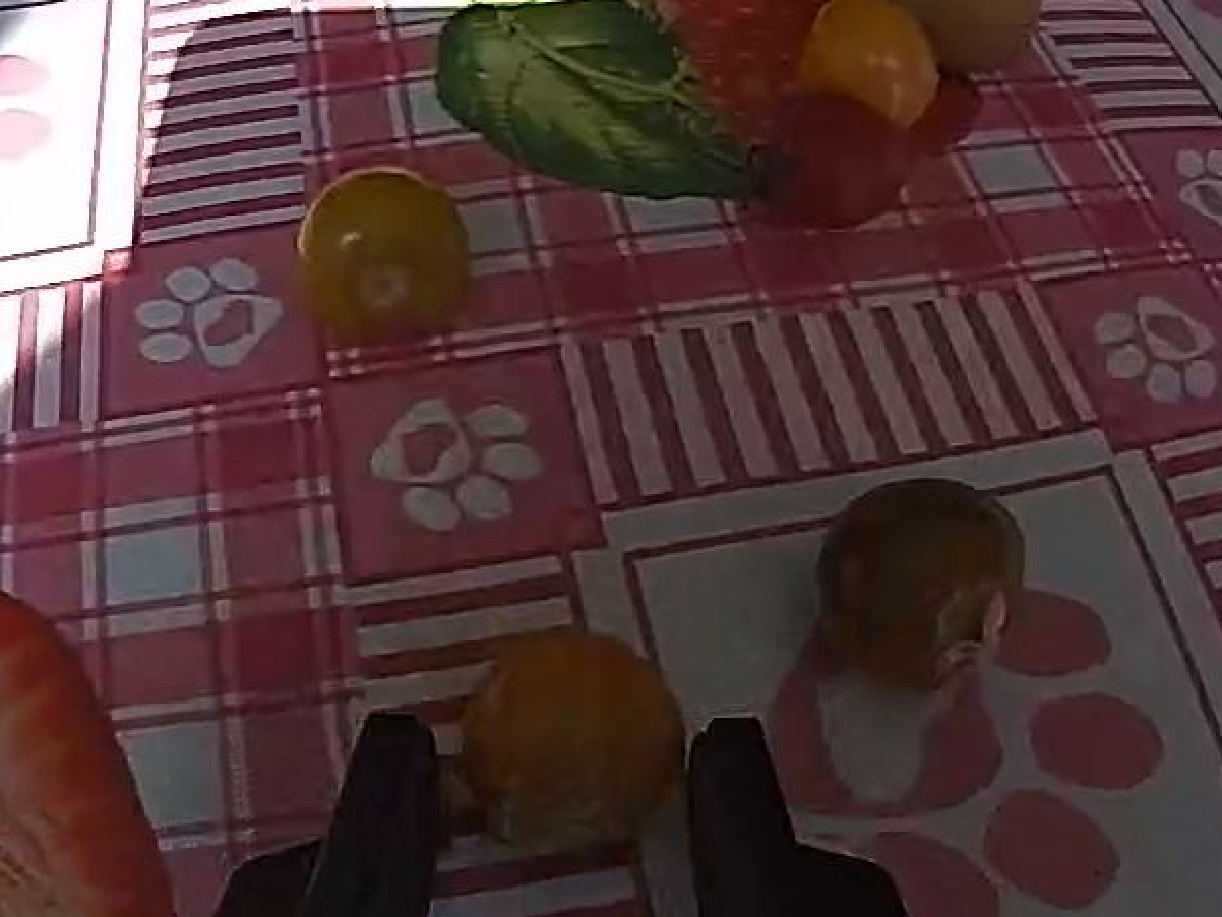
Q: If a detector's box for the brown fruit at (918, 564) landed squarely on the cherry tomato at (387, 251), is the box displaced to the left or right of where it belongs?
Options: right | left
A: left
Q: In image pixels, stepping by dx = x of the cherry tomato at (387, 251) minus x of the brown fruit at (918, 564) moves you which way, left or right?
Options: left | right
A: left
